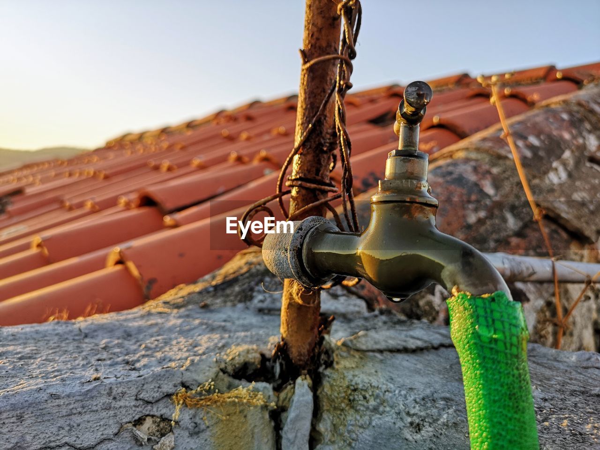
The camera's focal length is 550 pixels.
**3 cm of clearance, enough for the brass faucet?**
no

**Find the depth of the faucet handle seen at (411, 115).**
20.9 cm

